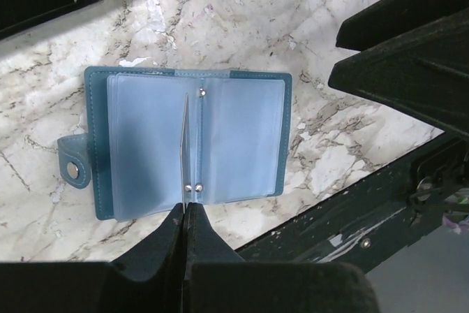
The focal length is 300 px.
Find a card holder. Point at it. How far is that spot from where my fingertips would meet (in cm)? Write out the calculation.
Where the fingertips would meet: at (187, 209), depth ≈ 14.9 cm
Card holder: at (152, 170), depth ≈ 21.1 cm
Forward = object depth - fingertip depth = 21.1 - 14.9 = 6.2 cm
Right of the fingertips ≈ -2.7 cm
Down from the fingertips ≈ -1.9 cm
Total distance = √(forward² + right² + down²) = √(6.2² + (-2.7)² + (-1.9)²) = 7.0 cm
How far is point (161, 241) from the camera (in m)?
0.094
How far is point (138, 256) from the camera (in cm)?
8.1
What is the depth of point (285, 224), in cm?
29.3
